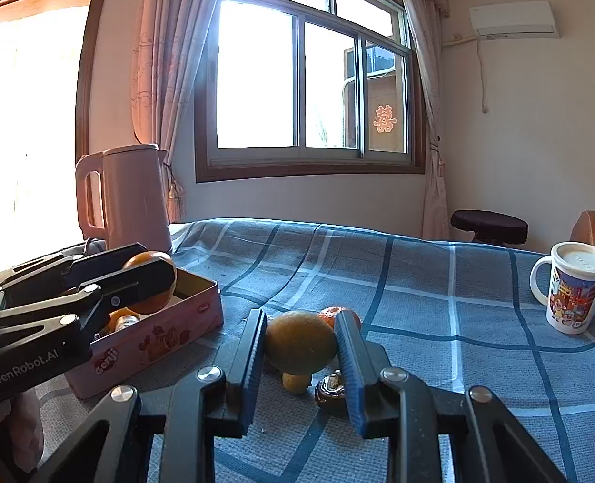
What's the additional depth of point 247,193 compared with point 158,261 (cm)? Round it. Reply in plain English. About 127 cm further away.
Which is the more distant of point 321,99 and point 212,41? Reply in plain English. Point 321,99 is the more distant one.
Along the viewing direction, how far away is point 199,229 (cm)? Round it. Reply in plain English. It's 60 cm away.
Do you think point 337,176 or point 124,354 is closer to the camera? Reply in plain English. Point 124,354 is closest.
What distance separates point 247,193 from point 158,261 (cm)? Round it. Reply in plain English. 130 cm or so.
